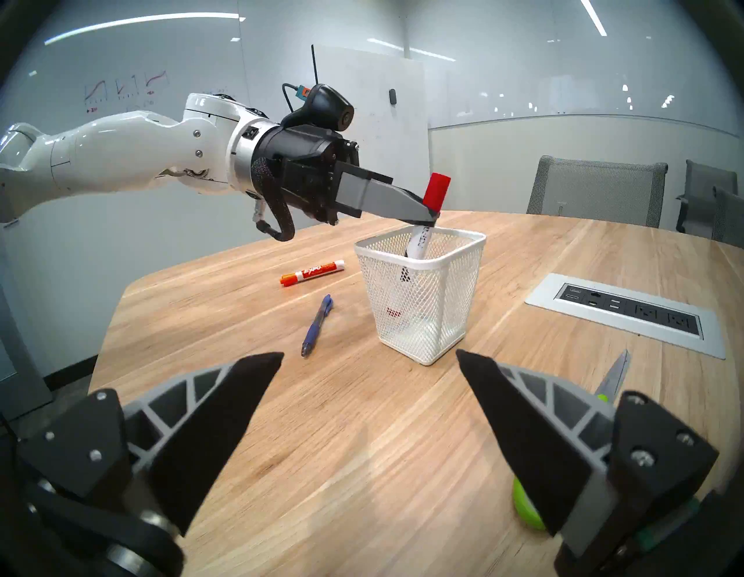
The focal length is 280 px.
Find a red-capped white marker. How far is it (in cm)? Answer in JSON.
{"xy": [436, 193], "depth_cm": 23.0}
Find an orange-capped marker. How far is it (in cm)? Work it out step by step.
Location: (313, 272)
Opposite edges: (280, 282), (344, 264)
Size in the image = sqrt((344 - 280)**2 + (282 - 264)**2) = 66 px
Physical size ~ 11.9 cm
Distance = focal length * physical size / size in the image = 280 * 11.9 / 66 = 50.5 cm
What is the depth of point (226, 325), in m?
0.379
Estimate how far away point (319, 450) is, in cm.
19.1
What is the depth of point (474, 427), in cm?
19.5
